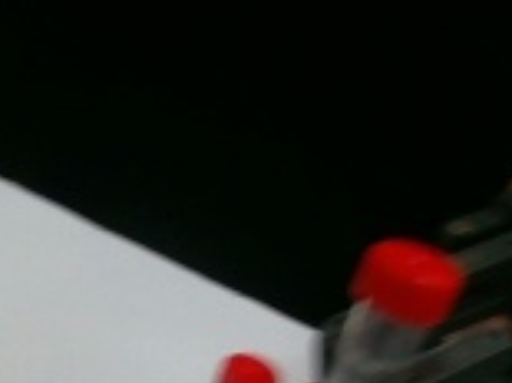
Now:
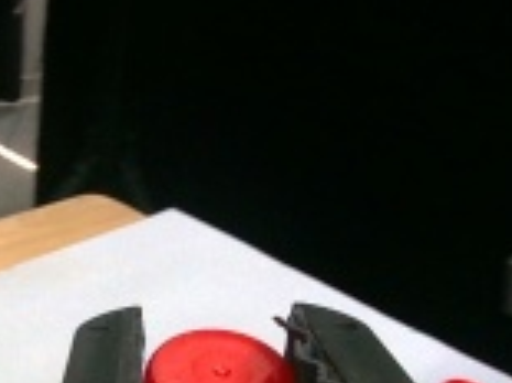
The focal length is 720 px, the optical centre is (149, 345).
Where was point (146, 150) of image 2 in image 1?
out of view
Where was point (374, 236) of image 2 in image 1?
[213, 199]
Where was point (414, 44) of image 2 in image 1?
[242, 2]
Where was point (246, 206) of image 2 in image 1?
[86, 172]
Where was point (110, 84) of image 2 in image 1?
out of view
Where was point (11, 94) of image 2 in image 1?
out of view
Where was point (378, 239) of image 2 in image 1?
[217, 203]
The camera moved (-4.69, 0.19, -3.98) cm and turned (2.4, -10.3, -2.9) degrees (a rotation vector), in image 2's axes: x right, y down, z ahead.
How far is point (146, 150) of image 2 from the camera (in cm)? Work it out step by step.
Match in image 1: out of view, so can't triangulate
Depth ≈ 153.8 cm
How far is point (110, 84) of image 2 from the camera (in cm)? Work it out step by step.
Match in image 1: out of view, so can't triangulate
Depth ≈ 152.1 cm
